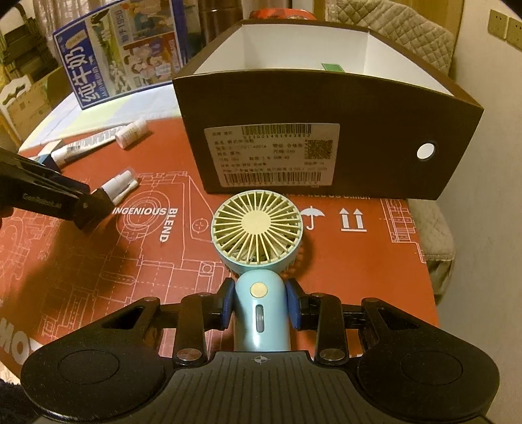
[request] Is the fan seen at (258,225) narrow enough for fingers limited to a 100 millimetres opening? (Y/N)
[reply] Y
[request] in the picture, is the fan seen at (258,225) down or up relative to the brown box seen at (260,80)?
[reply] down
